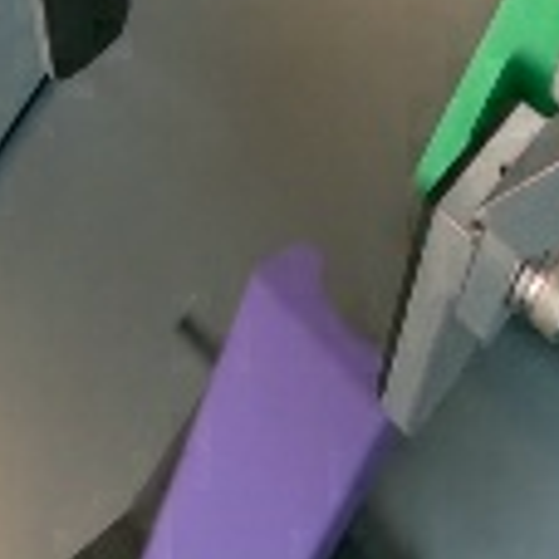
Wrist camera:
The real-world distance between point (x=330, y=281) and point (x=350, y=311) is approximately 1.5cm.
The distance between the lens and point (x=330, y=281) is 38.1cm.
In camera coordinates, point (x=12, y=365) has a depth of 40.5cm.
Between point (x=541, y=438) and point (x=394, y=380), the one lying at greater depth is point (x=541, y=438).
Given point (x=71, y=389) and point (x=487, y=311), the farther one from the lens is point (x=71, y=389).
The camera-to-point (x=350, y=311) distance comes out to 37.6cm.
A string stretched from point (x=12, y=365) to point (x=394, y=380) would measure 31.6cm.
